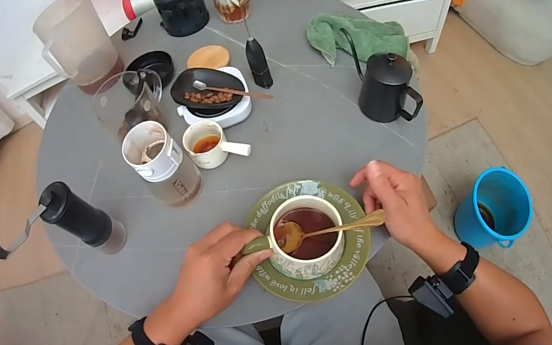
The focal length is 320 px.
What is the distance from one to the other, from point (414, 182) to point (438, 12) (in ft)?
3.963

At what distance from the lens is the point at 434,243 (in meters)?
0.350

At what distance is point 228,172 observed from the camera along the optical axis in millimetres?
485

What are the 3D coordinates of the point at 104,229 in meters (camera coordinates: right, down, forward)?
(-0.239, 0.084, 0.401)

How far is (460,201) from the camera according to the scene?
106.7cm

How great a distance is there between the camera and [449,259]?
0.344 m

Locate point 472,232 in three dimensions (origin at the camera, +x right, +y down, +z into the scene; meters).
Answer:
(0.708, 0.226, 0.984)

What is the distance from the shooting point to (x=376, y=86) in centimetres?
47.6

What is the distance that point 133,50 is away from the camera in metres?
0.677

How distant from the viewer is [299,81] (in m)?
0.559

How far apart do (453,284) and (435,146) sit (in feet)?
3.232

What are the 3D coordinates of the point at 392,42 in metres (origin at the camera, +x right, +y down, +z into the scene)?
(0.229, -0.249, 0.558)

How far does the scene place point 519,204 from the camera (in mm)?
801

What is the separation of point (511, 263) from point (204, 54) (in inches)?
46.96

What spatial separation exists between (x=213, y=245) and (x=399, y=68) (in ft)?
1.218

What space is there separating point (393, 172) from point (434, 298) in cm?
17.9

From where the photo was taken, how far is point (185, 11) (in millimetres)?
635
